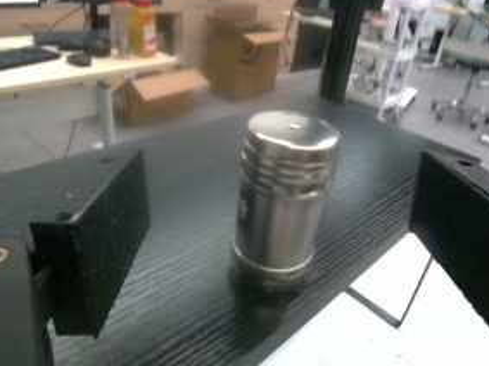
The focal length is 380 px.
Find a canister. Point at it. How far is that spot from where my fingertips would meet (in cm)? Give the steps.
Where the fingertips would meet: at (274, 184), depth ≈ 11.4 cm
Canister: at (284, 199), depth ≈ 15.5 cm
Forward = object depth - fingertip depth = 15.5 - 11.4 = 4.1 cm
Right of the fingertips ≈ 0.8 cm
Down from the fingertips ≈ 0.9 cm
Distance = √(forward² + right² + down²) = √(4.1² + 0.8² + 0.9²) = 4.3 cm
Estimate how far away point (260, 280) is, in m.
0.18
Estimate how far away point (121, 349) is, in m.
0.15
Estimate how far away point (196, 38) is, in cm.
286.6
